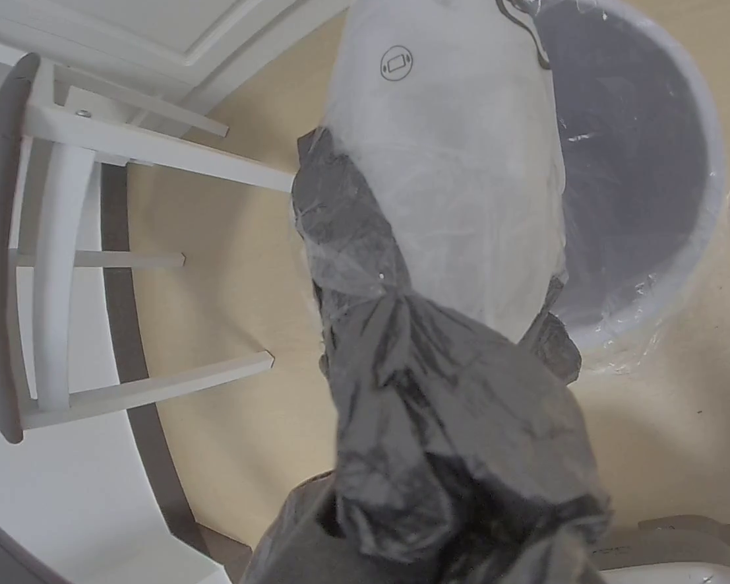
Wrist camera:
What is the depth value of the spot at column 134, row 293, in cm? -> ~99.9 centimetres.
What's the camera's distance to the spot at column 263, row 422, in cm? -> ~69.5 centimetres.
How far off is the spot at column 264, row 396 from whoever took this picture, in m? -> ~0.681 metres.
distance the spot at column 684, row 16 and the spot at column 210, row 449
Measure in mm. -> ~1249 millimetres.
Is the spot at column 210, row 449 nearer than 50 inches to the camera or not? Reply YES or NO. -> YES.
